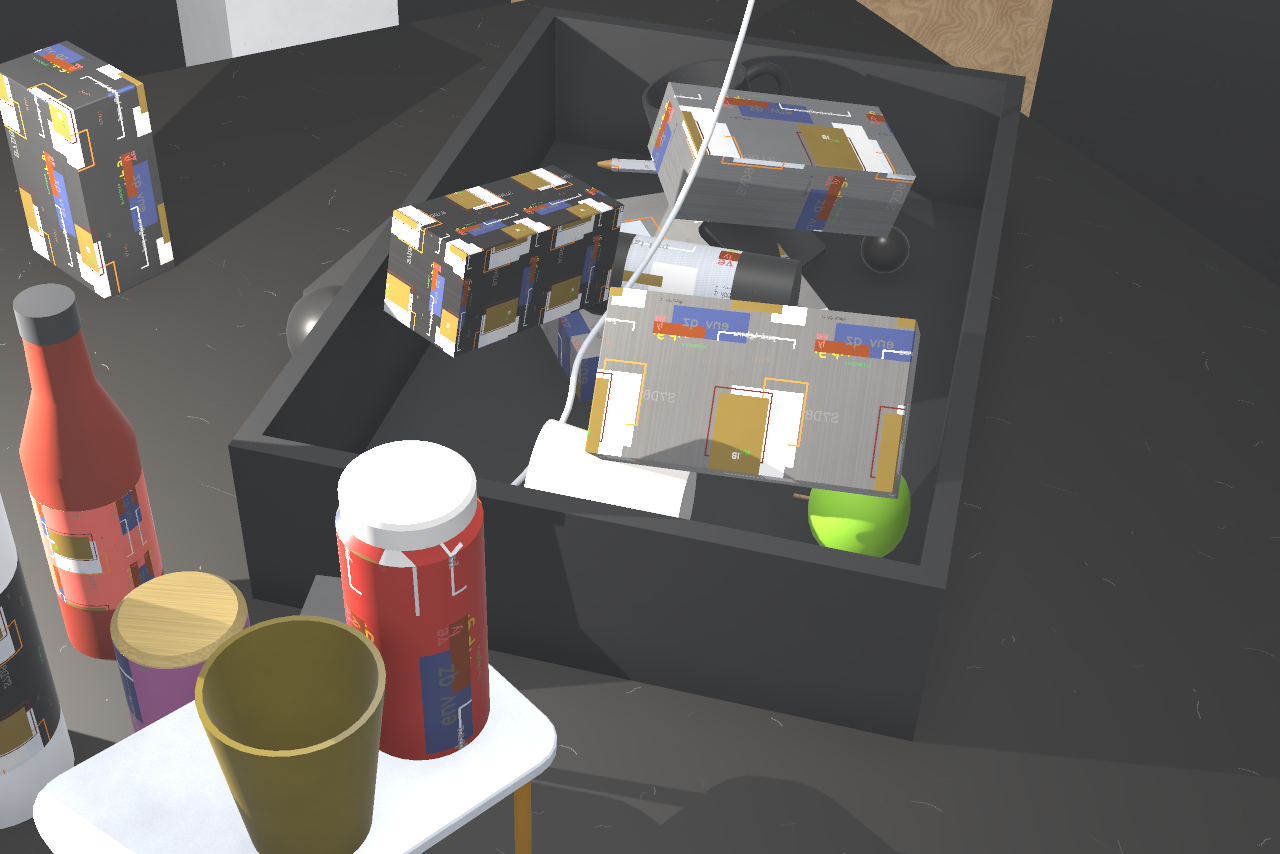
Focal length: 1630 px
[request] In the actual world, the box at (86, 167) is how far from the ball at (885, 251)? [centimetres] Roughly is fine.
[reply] 59 cm.
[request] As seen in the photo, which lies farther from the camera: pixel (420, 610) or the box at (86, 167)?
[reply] The box at (86, 167).
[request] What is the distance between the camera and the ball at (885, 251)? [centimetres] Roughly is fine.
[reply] 125 cm.
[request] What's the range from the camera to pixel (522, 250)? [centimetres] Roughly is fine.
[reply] 101 cm.
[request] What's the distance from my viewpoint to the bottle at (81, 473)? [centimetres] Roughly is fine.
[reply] 86 cm.
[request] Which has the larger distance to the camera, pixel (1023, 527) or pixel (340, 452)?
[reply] Pixel (1023, 527).
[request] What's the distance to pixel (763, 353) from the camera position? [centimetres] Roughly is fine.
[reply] 92 cm.
